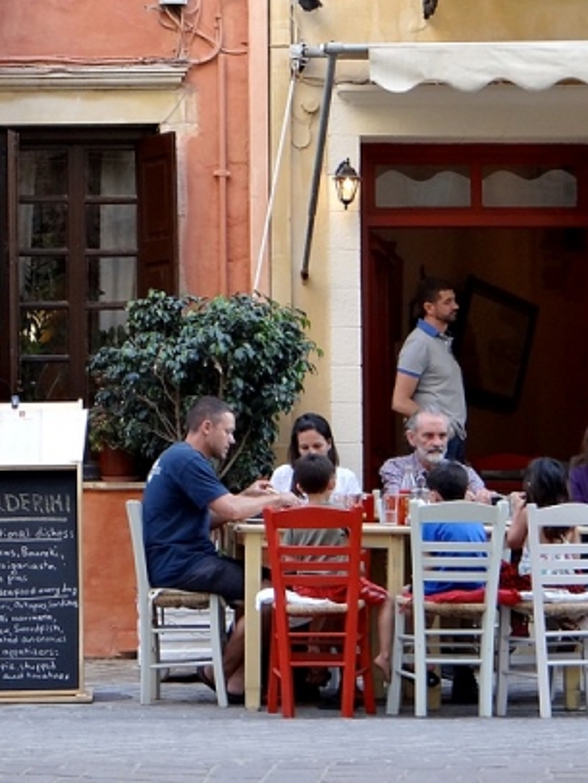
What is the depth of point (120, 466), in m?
13.641
